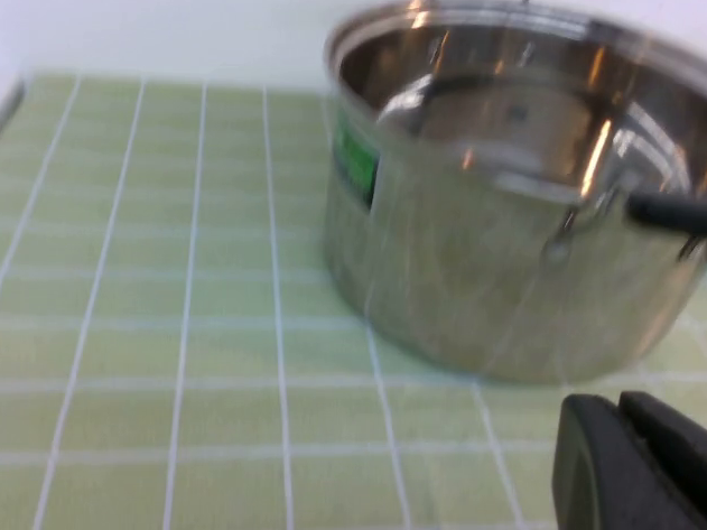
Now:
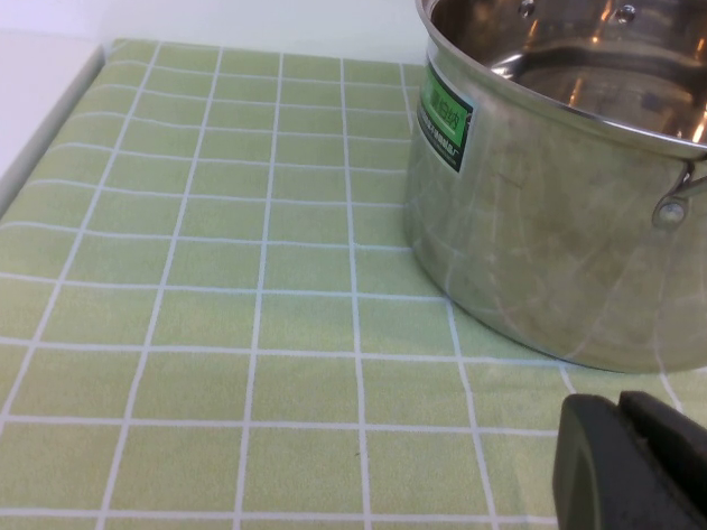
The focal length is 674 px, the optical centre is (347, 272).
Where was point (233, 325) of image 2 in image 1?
[159, 357]
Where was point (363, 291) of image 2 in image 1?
[287, 318]
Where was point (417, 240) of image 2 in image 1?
[337, 268]
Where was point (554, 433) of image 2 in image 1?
[466, 447]
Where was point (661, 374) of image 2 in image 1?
[564, 385]
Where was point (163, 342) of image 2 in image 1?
[87, 377]
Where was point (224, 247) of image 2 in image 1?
[149, 279]
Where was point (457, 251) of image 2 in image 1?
[373, 279]
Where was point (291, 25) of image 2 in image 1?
[213, 58]
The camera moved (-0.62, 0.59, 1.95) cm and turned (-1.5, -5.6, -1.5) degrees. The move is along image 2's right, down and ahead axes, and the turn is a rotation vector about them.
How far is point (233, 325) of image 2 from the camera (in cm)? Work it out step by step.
Match in image 1: (159, 357)
Lens distortion: small
Corrected for the turn = (159, 357) rotated by (1.5, 5.6, 1.5) degrees = (227, 333)
Disparity in y = 333 - 325 = 8 px, too small to triangulate
Depth ≈ 35.4 cm
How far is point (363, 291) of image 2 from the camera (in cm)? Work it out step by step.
Match in image 1: (287, 318)
Lens distortion: small
Corrected for the turn = (287, 318) rotated by (1.5, 5.6, 1.5) degrees = (352, 299)
Disparity in x = 352 - 363 = -11 px
Pixels from centre = 352 - 347 = 5 px
Depth = (focal length × move right - pixels from centre × move ahead) / disparity = (674 × (-0.62) - 5 × 1.95) / (-11) = (-417.88 - 9.75) / (-11) = -427.63 / (-11) = 38.9 cm
